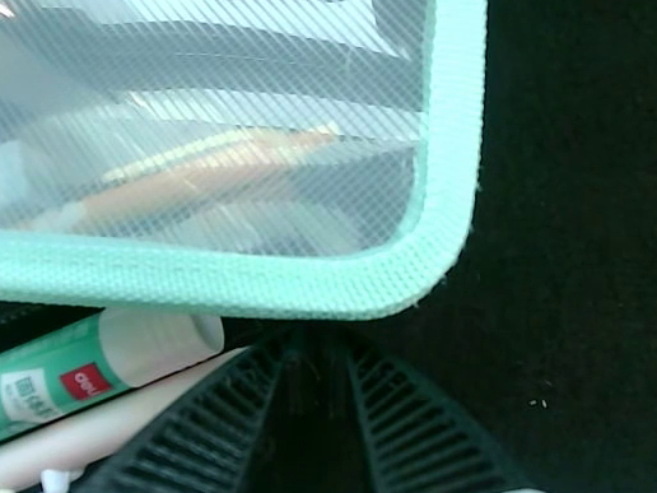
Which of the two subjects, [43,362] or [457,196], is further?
[43,362]

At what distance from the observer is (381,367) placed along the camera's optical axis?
11.3 cm

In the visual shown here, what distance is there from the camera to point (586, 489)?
13.1 centimetres

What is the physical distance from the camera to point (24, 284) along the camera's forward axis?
4.19 inches

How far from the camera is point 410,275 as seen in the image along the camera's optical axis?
0.10 metres

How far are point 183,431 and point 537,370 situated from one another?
3.31 inches

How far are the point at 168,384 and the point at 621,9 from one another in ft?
0.49

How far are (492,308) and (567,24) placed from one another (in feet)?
0.25

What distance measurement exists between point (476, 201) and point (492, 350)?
3.7 centimetres

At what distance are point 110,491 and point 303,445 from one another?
0.06 m

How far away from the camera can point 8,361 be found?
0.465ft

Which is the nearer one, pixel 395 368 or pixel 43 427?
pixel 395 368

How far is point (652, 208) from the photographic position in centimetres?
13.8

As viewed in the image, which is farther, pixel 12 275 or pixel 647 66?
pixel 647 66

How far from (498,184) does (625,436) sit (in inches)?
2.64

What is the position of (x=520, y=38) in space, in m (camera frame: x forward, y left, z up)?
(0.149, -0.050, 0.054)

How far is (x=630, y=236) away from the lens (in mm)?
138

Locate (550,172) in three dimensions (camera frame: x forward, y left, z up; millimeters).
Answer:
(143, -56, 19)

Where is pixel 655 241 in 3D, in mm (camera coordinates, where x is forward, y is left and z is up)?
(137, -79, 1)

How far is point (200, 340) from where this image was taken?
0.14 m

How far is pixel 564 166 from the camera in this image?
14.3cm
